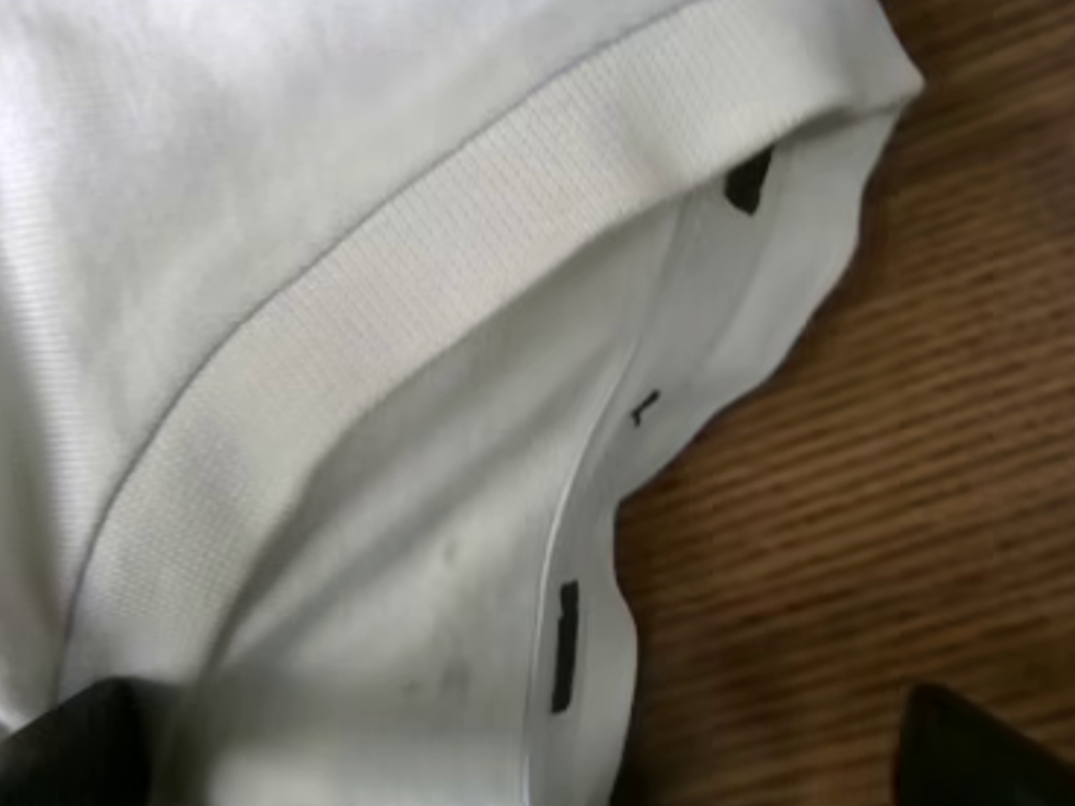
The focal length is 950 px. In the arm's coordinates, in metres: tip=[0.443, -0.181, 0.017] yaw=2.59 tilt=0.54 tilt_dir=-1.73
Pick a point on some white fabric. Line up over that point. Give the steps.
White fabric: pixel (249, 243)
Going straight down, the gripper lands at: (521, 726)
Gap right in the picture ≈ -0.025 m
Gap up in the picture ≈ 0.049 m
Picture right, in the arm's axes = (cos(yaw), sin(yaw)) = (cos(2.59), sin(2.59)) = (-0.852, 0.524)
Picture up, in the arm's axes = (-sin(yaw), cos(yaw)) = (-0.524, -0.852)
Move = gap right · picture right + gap up · picture up = -0.025 · (-0.852, 0.524) + 0.049 · (-0.524, -0.852) = (-0.004, -0.055) m
New position = tip + move = (0.443, -0.181) + (-0.004, -0.055) = (0.439, -0.236) m
Length of the move = √((-0.004)² + (-0.055)²) = 0.055 m
Lined up before moving (within 0.02 m)? 0.055 ≥ 0.02, so no
